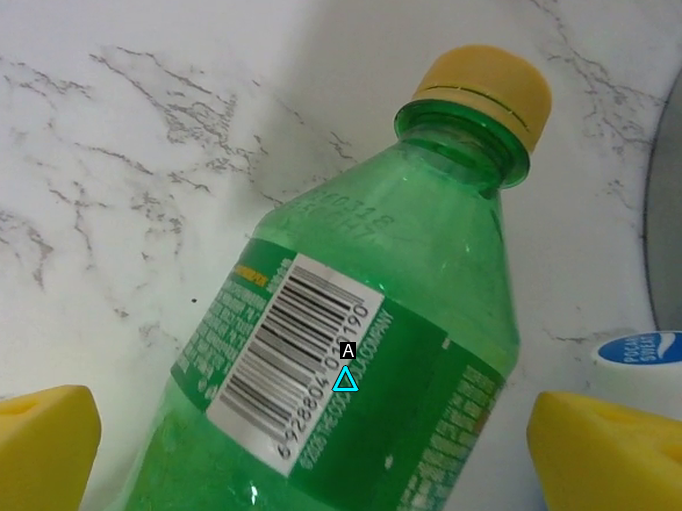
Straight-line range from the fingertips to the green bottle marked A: two centimetres.
